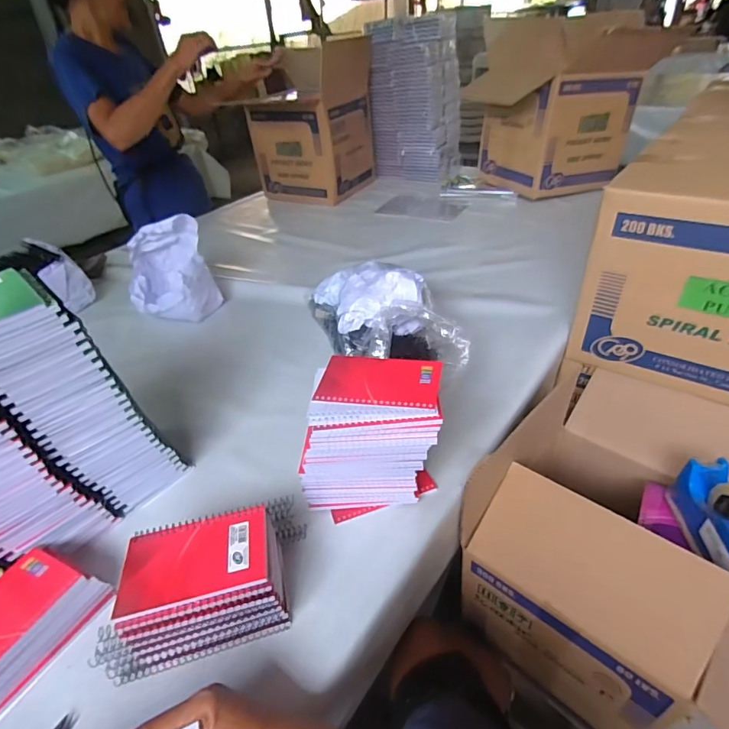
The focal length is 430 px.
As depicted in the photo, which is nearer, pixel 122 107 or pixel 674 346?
pixel 674 346

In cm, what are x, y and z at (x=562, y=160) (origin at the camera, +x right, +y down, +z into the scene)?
(54.8, -56.2, 120.9)

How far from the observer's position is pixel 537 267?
100.4cm

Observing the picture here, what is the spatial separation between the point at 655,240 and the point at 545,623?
1.773 feet

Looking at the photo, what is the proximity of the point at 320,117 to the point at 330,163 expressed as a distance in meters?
0.13

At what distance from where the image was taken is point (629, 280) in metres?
0.65

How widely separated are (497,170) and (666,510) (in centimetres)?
108.7

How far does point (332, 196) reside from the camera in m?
1.44

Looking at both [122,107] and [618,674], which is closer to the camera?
[618,674]

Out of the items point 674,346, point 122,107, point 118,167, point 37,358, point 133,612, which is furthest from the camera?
point 118,167

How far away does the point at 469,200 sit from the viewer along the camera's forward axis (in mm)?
1381

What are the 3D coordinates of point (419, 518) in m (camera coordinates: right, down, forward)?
(0.064, 0.179, 0.494)

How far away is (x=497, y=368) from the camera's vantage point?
72.0 centimetres

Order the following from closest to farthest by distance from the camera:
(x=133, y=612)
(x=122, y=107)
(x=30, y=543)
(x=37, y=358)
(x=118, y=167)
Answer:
1. (x=133, y=612)
2. (x=37, y=358)
3. (x=30, y=543)
4. (x=122, y=107)
5. (x=118, y=167)

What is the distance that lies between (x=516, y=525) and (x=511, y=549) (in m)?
0.03

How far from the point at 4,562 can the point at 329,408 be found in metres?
0.37

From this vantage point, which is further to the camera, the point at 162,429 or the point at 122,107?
the point at 122,107

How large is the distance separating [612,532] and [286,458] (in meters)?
0.43

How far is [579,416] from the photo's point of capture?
738mm

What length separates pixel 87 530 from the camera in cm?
50.5

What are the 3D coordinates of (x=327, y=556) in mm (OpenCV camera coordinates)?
(-40, 210, 467)

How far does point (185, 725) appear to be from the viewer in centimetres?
29.8

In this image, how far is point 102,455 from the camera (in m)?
0.49
